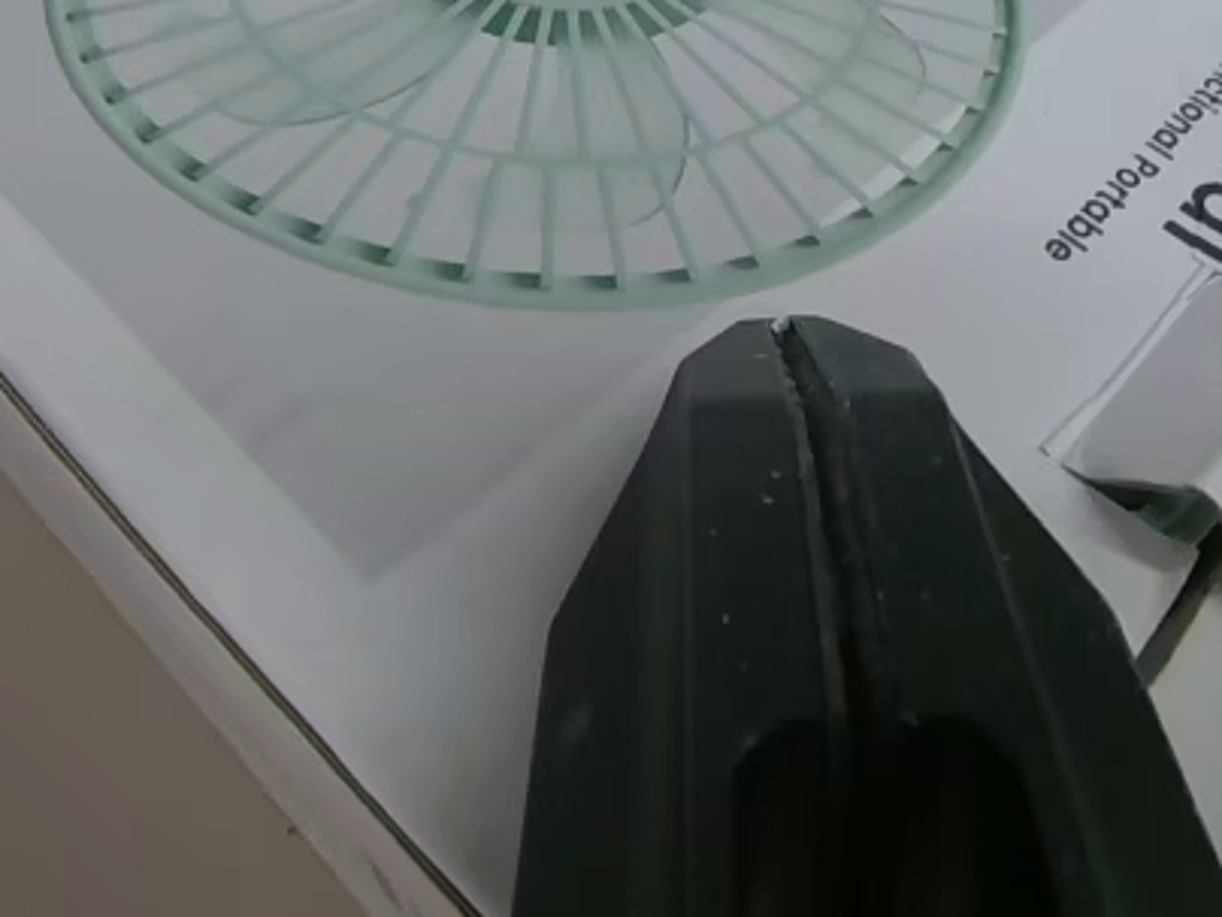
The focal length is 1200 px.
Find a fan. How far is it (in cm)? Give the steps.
Pixel: (530, 4)
Edge pixels: (49, 6), (1011, 6)
Apparent size = 1011 − 49 = 962 px
Physical size ≈ 10.6 cm
Depth = focal length × physical size ÷ apparent size = 1200 × 10.6 ÷ 962 = 13.2 cm
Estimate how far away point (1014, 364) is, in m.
0.111
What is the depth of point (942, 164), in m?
0.125
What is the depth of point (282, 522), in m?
0.094
